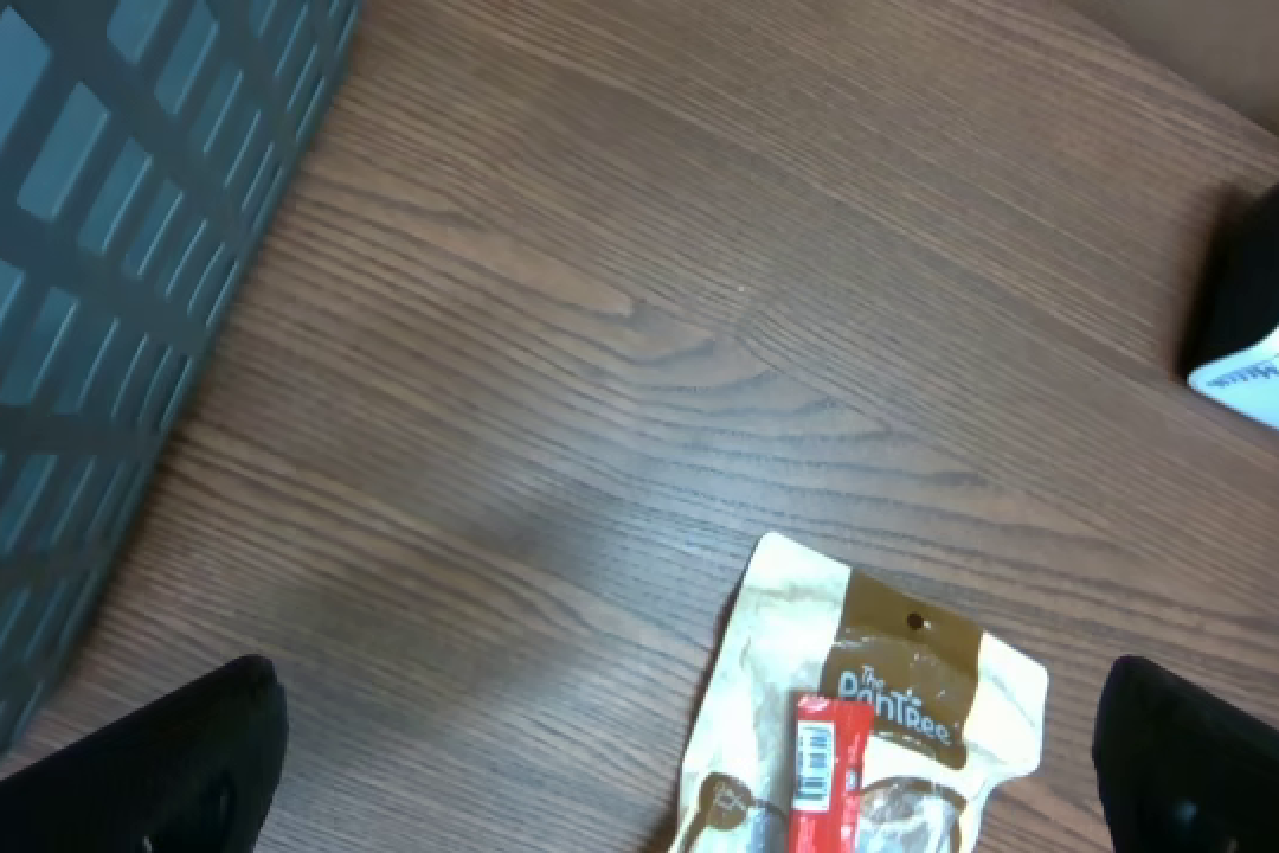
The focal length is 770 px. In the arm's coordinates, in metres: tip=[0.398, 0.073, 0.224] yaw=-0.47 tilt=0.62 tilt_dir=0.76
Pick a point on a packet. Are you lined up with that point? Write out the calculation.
Packet: pixel (830, 636)
Going straight down, the gripper lands at: (546, 576)
Error right in the image ≈ 0.118 m
Error up in the image ≈ -0.024 m
Image right, in the arm's axes = (cos(yaw), sin(yaw)) = (cos(-0.47), sin(-0.47)) = (0.892, -0.453)
Image up, in the arm's axes = (-sin(yaw), cos(yaw)) = (0.453, 0.892)
Move = error right × image right + error up × image up = 0.118 × (0.892, -0.453) + (-0.024) × (0.453, 0.892) = (0.094, -0.075) m
Target = tip + move = (0.398, 0.073) + (0.094, -0.075) = (0.492, -0.002) m
Distance to move = √(0.094² + (-0.075)²) = 0.120 m
Lined up (within 0.02 m)? 0.120 ≥ 0.02, so no
